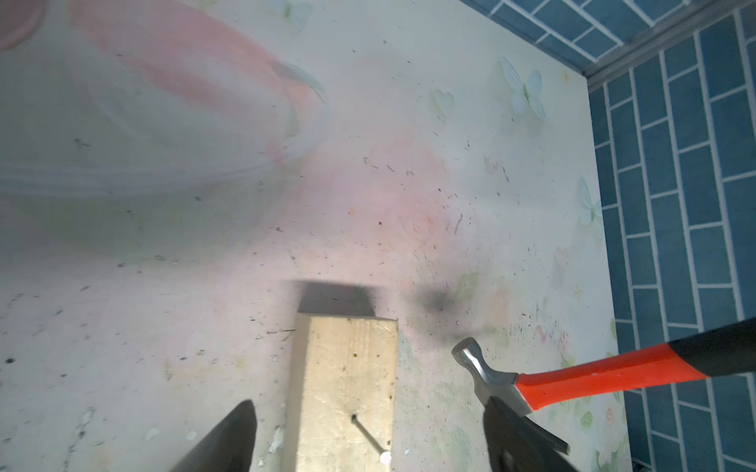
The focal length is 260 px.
end effector centering move for the nail @ 384,453	right by 0.5 inches, down by 5.4 inches
the wooden board @ 342,380 lateral displacement relative to the gripper	left by 0.8 inches
fingertip approach distance the nail @ 384,453	2.2 inches
